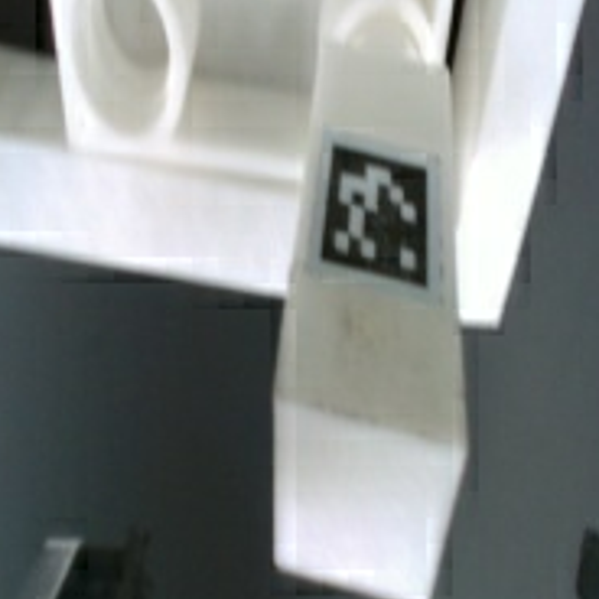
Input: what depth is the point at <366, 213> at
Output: ~9.9 centimetres.
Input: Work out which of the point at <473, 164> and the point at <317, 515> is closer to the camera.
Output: The point at <317, 515>.
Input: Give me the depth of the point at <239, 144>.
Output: ~14.7 centimetres.
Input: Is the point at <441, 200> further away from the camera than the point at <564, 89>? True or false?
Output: False.
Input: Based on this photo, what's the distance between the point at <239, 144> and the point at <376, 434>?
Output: ~8.2 centimetres.
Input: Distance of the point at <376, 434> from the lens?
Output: ~8.1 centimetres.
